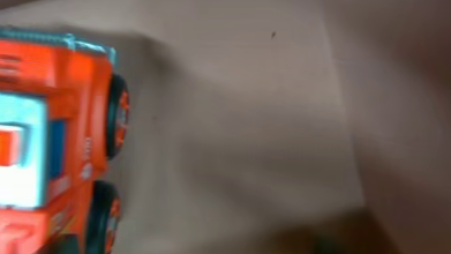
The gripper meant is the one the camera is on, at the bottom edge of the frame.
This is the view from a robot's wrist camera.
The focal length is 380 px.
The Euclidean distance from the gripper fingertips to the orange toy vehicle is 0.06 meters.
